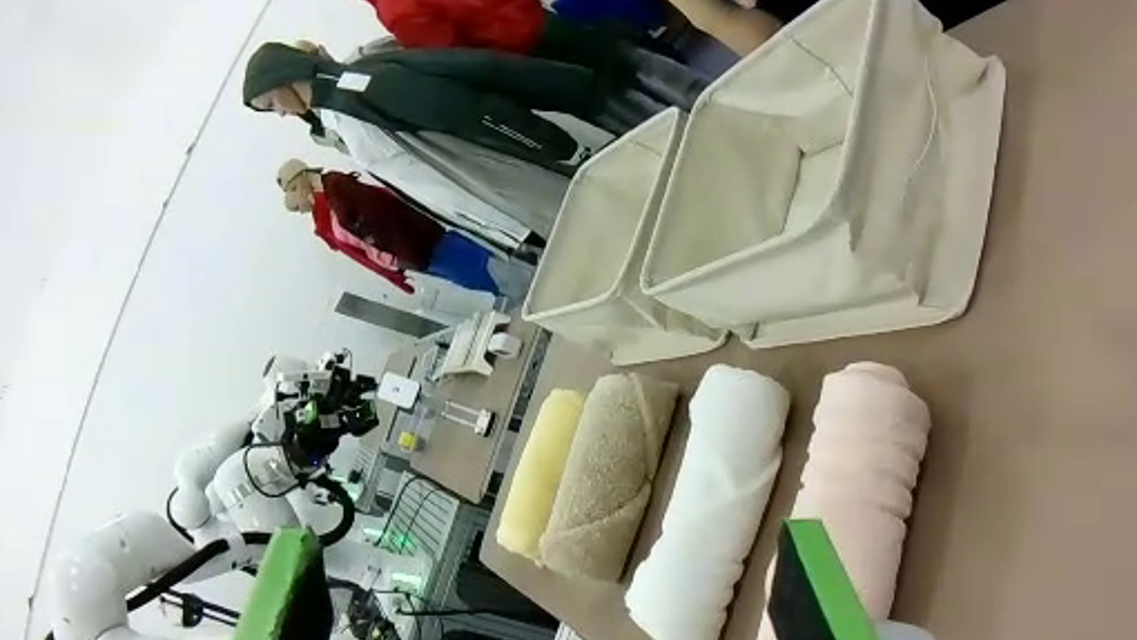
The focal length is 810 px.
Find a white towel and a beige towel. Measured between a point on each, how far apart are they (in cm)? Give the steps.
White towel: pixel (683, 589), depth ≈ 57.9 cm
Beige towel: pixel (618, 444), depth ≈ 78.6 cm
Gap in the image plane ≈ 8.8 cm
Depth gap = 78.6 - 57.9 = 20.7 cm
Total distance = √(gap in the image plane² + depth gap²) = √(8.8² + 20.7²) = 22.5 cm
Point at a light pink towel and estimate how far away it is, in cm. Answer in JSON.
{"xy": [870, 422], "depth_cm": 46.0}
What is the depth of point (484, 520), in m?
2.171
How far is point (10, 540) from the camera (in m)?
3.944
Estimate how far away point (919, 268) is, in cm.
50.4
